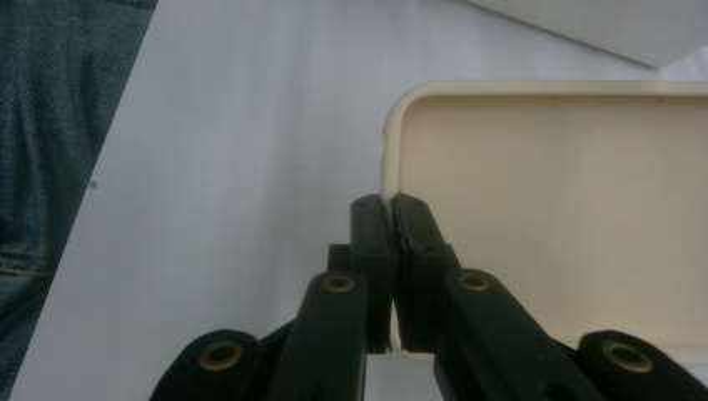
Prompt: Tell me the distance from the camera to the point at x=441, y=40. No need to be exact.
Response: 9 in

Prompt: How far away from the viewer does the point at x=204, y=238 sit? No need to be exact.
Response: 6 in

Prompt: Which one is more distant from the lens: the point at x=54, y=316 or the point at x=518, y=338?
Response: the point at x=54, y=316

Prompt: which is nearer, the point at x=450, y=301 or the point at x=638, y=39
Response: the point at x=450, y=301

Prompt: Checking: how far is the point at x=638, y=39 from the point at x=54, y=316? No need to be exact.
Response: 15 in

